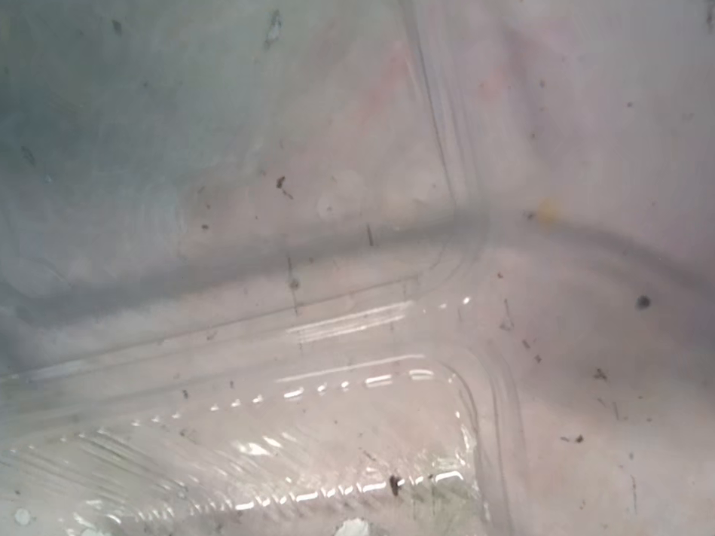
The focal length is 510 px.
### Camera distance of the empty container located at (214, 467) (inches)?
Roughly 6.7 inches.

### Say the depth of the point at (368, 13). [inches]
It's roughly 5.7 inches from the lens.

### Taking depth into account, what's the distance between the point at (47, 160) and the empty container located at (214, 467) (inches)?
The distance is about 4.2 inches.

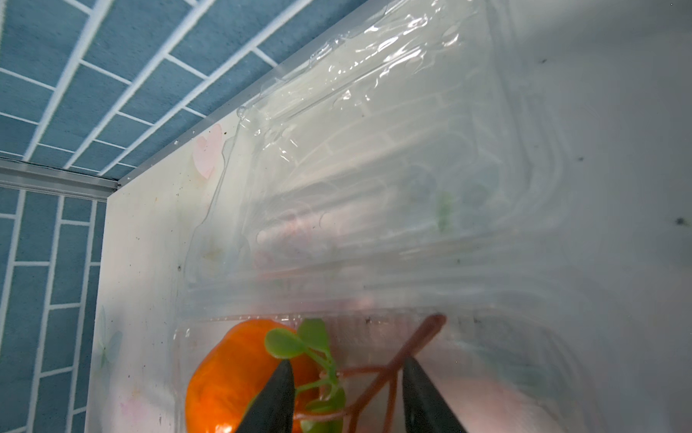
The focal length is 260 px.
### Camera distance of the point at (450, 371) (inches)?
Roughly 4.4 inches.

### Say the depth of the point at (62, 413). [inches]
It's roughly 15.1 inches from the lens.

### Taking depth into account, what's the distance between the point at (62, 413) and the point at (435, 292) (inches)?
The distance is about 23.7 inches.

